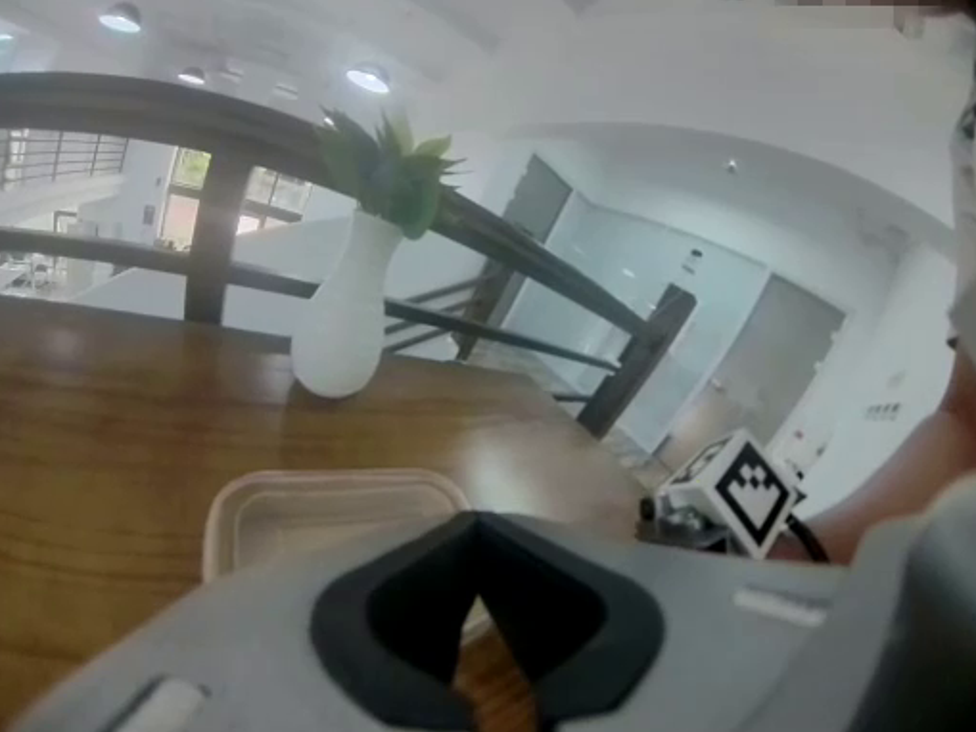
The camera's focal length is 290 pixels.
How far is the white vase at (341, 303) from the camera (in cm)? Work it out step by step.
True size ≈ 7.6 cm
Edge pixels: (315, 295), (384, 318)
Size in the image = √((384 - 315)² + (318 - 295)²) = 73 px
Distance from the camera = focal length × true size / size in the image = 290 × 7.6 / 73 = 30.2 cm
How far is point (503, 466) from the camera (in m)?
0.35
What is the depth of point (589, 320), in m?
3.56
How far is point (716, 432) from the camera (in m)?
2.45
